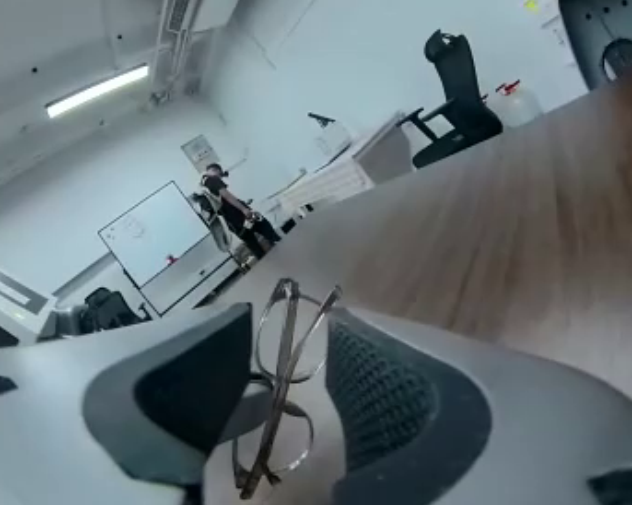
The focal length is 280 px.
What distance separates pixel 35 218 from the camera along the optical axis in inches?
106.95

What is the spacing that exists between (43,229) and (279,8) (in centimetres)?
411.9

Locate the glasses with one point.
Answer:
[284,360]

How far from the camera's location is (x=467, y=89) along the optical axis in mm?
1380

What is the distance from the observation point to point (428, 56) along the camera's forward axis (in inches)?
59.26

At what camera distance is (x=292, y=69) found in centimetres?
266.0

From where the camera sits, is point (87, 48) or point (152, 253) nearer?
point (87, 48)

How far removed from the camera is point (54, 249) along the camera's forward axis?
2889 mm

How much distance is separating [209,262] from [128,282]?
1.18 meters

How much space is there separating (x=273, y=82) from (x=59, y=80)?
2578 mm

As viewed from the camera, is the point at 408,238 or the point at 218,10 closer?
the point at 408,238

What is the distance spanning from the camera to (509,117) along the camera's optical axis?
1.52 meters

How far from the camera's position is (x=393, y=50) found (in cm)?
193.6

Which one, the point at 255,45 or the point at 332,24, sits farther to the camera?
the point at 255,45

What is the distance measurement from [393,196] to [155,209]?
341.3 centimetres

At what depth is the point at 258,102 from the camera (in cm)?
334.3

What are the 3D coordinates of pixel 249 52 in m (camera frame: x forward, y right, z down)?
(2.814, -0.821, -2.466)

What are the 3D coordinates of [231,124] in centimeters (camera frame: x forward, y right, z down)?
(404.9, -138.6, -204.2)
